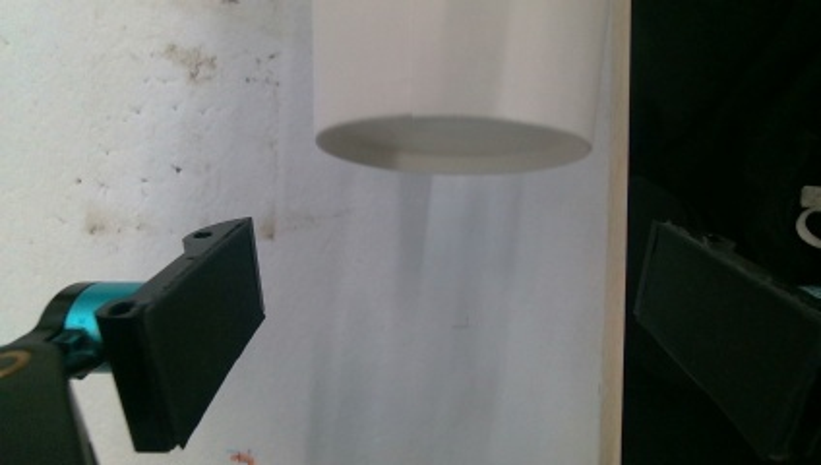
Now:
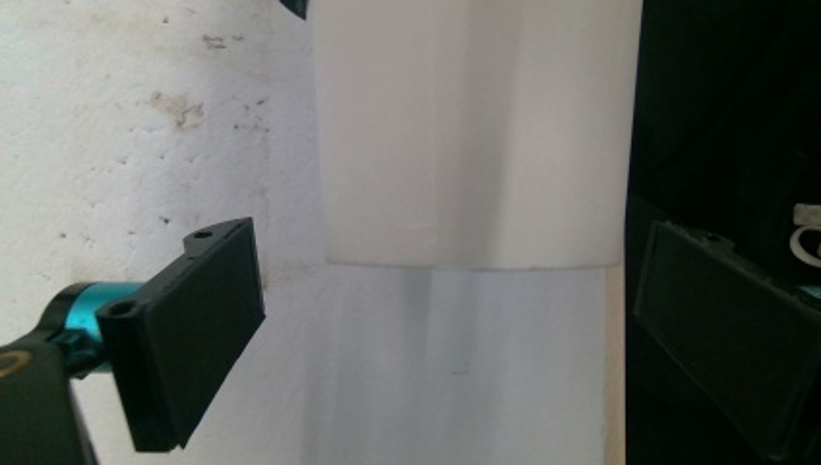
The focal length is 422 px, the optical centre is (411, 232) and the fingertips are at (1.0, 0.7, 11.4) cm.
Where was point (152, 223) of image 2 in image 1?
[164, 172]
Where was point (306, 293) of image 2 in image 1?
[312, 245]
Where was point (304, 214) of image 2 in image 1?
[312, 166]
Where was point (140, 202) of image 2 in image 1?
[153, 151]
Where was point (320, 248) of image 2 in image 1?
[326, 201]
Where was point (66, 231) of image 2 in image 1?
[82, 176]
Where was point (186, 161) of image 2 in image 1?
[199, 112]
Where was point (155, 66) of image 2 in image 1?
[170, 19]
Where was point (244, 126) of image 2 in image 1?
[256, 80]
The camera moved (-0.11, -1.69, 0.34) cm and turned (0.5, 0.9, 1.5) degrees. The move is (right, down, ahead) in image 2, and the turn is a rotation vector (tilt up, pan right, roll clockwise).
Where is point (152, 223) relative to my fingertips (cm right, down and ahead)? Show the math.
Match in image 1: (164, 172)
Lens distortion: small
Corrected for the turn = (164, 172) rotated by (-0.5, -0.9, -1.5) degrees = (154, 182)
Disparity in y = 182 - 223 = -41 px
Pixels from centre = 182 - 232 = -50 px
Depth = (focal length * move down - pixels from centre * move ahead) / disparity = (422 * (-1.69) - (-50) * 0.34) / (-41) = (-713.18 - (-17)) / (-41) = -696.18 / (-41) = 17.0 cm
Right of the camera = (x - centre x) * depth / focal length = (152 - 411) * 17.0 / 422 = -10.4 cm
Down from the camera = (y - centre y) * depth / focal length = (223 - 232) * 17.0 / 422 = -0.4 cm
Offset = (right, down, depth) - fingertips = (-10.4, -0.4, 17.0) - (1.0, 0.7, 11.4) = (-11.4, -1.1, 5.6) cm
Is that point where the fingertips would close? no
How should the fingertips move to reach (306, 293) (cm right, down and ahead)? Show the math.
Match in image 1: (312, 245)
Lens distortion: small
Corrected for the turn = (312, 245) rotated by (-0.5, -0.9, -1.5) degrees = (305, 251)
Disparity in y = 251 - 293 = -42 px
Pixels from centre = 251 - 232 = 19 px
Depth = (focal length * move down - pixels from centre * move ahead) / disparity = (422 * (-1.69) - 19 * 0.34) / (-42) = (-713.18 - 6.46) / (-42) = -719.64 / (-42) = 17.1 cm
Right of the camera = (x - centre x) * depth / focal length = (306 - 411) * 17.1 / 422 = -4.3 cm
Down from the camera = (y - centre y) * depth / focal length = (293 - 232) * 17.1 / 422 = 2.5 cm
Offset = (right, down, depth) - fingertips = (-4.3, 2.5, 17.1) - (1.0, 0.7, 11.4) = (-5.3, 1.8, 5.7) cm
Is that point where the fingertips would close? no
